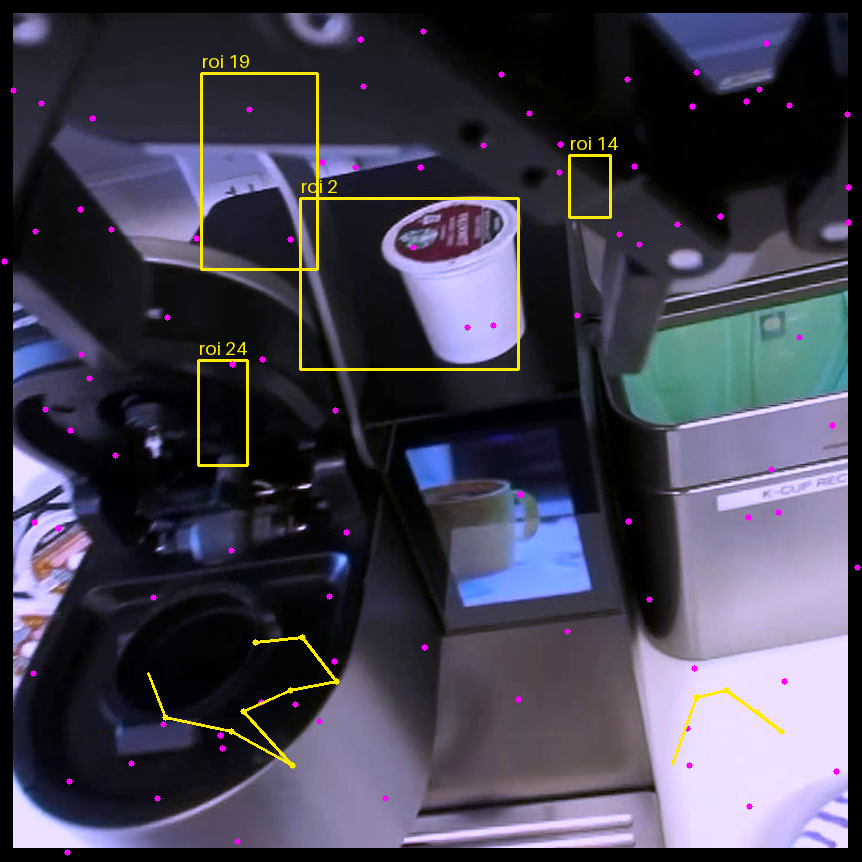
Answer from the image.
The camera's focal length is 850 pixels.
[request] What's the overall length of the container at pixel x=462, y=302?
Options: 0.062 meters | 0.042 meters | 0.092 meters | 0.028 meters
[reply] 0.062 meters
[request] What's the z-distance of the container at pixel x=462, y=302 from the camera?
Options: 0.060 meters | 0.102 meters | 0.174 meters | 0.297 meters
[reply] 0.297 meters
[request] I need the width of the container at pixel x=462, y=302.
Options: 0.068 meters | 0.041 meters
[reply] 0.041 meters
